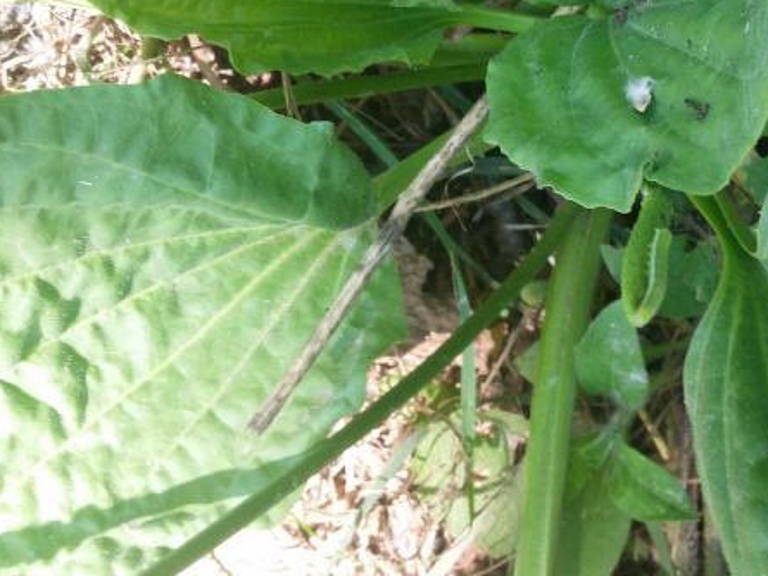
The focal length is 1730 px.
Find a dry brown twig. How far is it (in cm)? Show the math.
Position in the image: (368, 264)
Endpoints: (256, 430), (485, 97)
Size in the image = sqrt((485 - 256)^2 + (430 - 97)^2) = 404 px
True size: about 8.1 cm
Distance from the camera = focal length * true size / size in the image = 1730 * 8.1 / 404 = 34.7 cm
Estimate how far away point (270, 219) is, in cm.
33.9
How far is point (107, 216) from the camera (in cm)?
33.7
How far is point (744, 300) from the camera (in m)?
0.330
